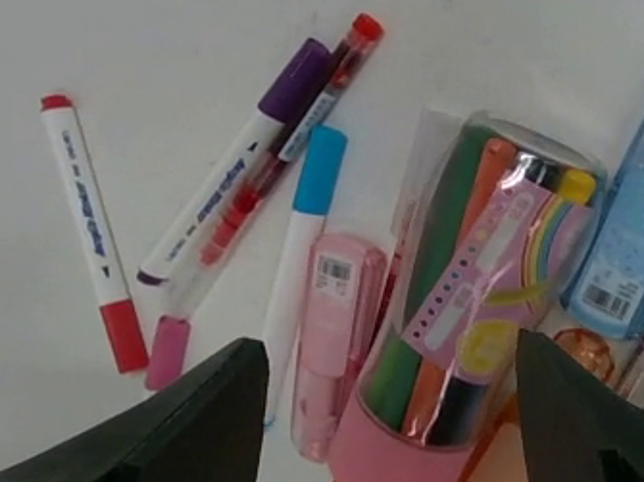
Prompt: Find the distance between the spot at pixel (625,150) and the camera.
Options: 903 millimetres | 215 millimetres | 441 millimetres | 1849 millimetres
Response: 215 millimetres

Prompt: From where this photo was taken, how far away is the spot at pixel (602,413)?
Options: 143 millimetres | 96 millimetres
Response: 96 millimetres

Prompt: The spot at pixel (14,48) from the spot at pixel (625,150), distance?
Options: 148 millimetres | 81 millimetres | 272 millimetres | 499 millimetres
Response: 272 millimetres

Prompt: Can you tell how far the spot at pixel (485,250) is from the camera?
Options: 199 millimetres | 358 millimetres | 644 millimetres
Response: 199 millimetres

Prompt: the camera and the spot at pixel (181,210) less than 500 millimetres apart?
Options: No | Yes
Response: Yes

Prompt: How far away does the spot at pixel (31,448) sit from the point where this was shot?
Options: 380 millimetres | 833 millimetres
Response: 380 millimetres

